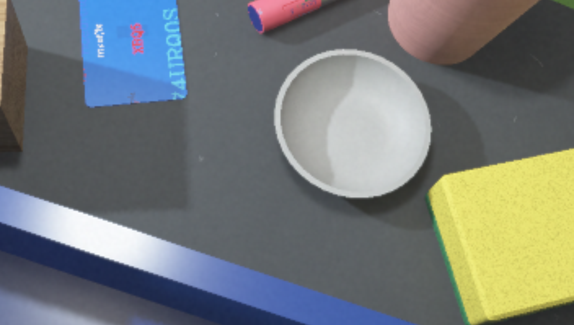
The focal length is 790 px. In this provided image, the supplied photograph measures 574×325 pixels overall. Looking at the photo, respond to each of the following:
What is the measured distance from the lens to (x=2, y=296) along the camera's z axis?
1.251 feet

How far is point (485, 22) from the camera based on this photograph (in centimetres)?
39.2

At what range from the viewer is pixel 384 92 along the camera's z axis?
43.7 centimetres

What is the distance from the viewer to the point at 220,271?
32.6cm
